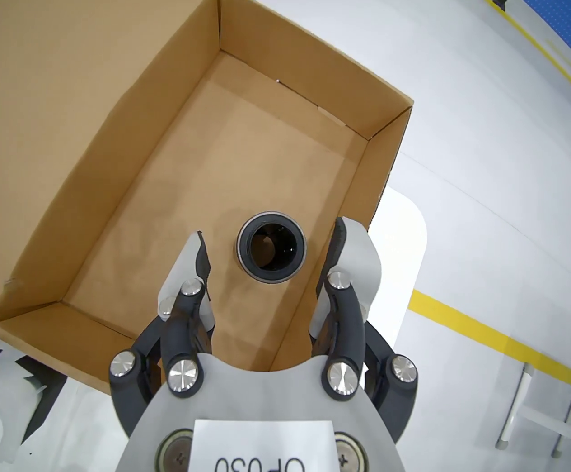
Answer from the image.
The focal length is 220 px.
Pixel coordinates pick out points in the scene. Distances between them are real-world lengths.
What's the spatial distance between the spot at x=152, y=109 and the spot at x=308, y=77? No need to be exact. 16 cm
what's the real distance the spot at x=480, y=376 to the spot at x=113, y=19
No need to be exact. 67 cm
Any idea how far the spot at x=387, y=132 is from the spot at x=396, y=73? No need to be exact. 21 cm
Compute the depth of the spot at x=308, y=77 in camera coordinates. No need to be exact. 22 cm
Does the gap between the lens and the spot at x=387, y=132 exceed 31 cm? Nope
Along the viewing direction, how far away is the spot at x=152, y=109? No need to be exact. 17 cm
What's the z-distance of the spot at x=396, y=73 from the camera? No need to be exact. 35 cm
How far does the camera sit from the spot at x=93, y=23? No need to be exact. 14 cm
